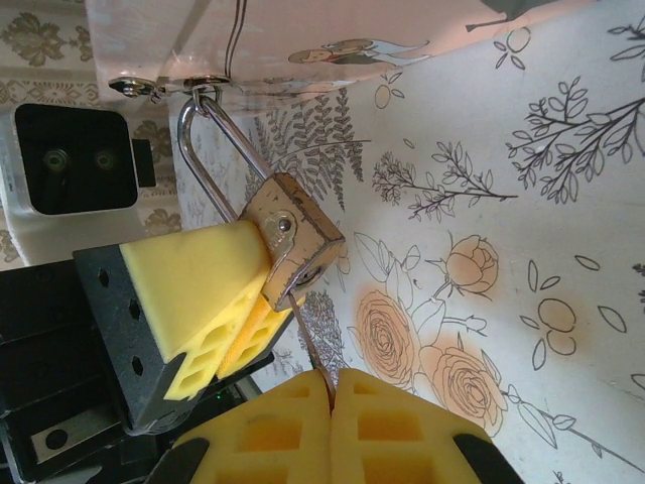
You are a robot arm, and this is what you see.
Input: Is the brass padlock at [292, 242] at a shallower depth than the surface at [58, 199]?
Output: yes
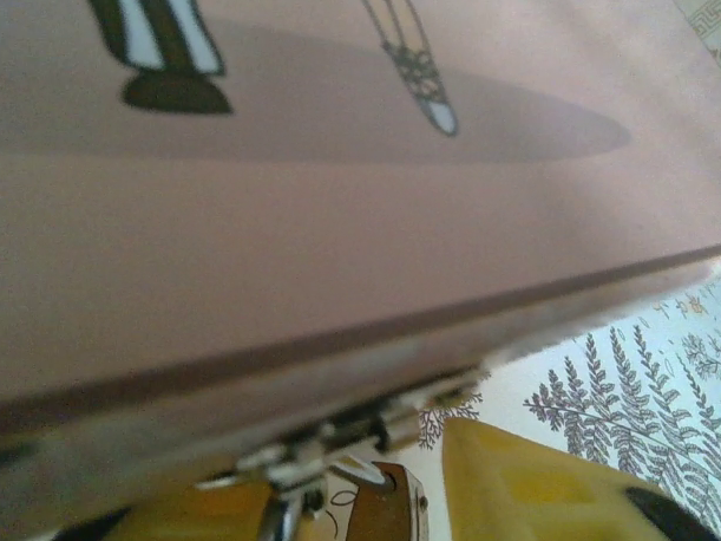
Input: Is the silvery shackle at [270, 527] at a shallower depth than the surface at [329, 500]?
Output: yes
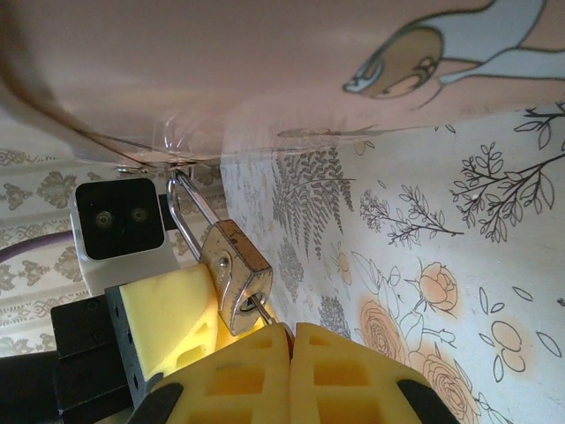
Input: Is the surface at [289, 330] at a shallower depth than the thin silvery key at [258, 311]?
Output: yes
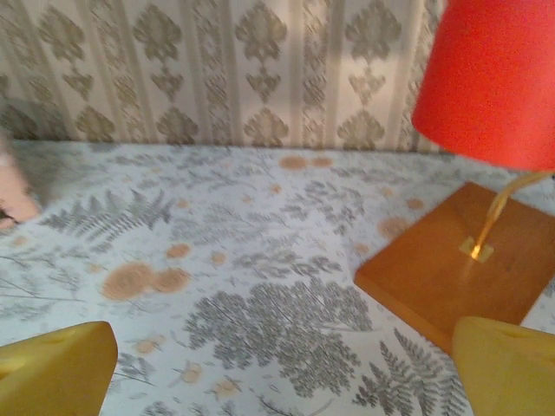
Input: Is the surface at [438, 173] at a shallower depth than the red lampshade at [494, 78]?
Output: no
